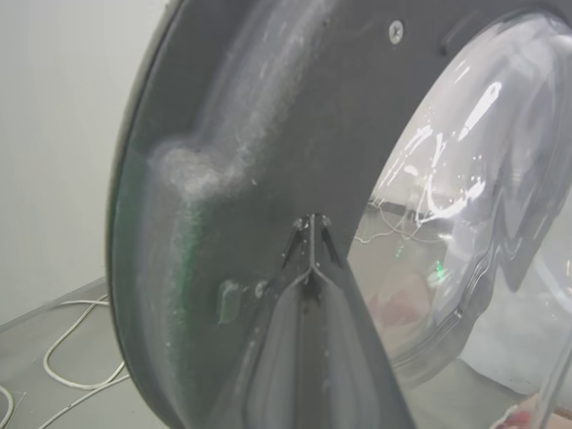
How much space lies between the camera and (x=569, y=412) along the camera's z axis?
37.8cm

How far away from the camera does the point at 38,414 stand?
1.982 feet

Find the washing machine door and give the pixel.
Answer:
(297, 120)

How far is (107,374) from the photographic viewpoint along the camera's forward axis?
0.669m

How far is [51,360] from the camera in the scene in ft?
2.368

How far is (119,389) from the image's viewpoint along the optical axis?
63.7 centimetres
